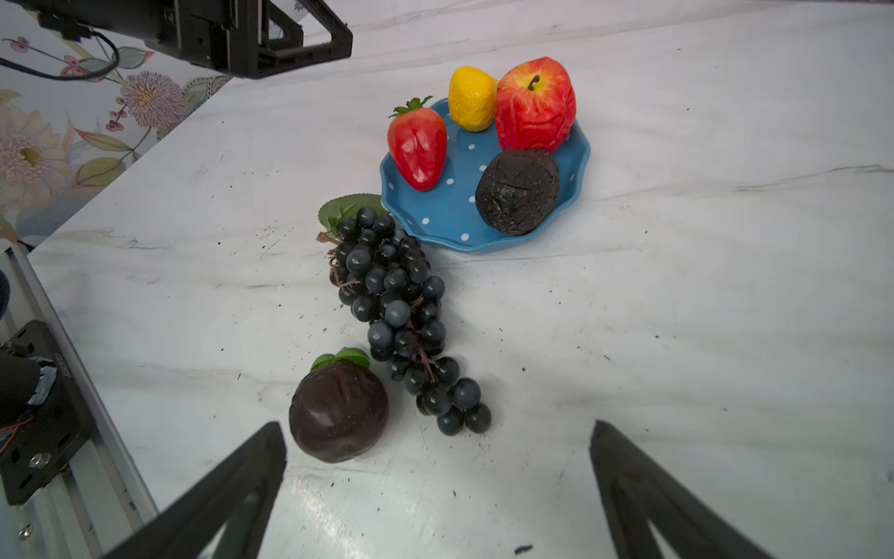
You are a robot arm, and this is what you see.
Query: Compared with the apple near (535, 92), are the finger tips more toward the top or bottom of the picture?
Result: Bottom.
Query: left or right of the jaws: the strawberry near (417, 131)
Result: Left.
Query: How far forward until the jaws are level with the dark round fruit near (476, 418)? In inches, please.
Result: 3.1 inches.
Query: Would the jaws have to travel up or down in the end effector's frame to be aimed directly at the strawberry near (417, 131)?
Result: Up.
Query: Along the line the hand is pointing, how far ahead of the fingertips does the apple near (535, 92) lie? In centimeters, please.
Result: 22.1 centimeters.
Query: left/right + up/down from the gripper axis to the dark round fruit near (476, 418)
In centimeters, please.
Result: Right 2.5 centimeters, then down 8.4 centimeters.
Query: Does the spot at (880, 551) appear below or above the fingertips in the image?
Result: Below.
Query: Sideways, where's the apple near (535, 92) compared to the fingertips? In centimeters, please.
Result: Right 7.7 centimeters.
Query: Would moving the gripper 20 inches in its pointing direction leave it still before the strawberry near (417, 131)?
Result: No.
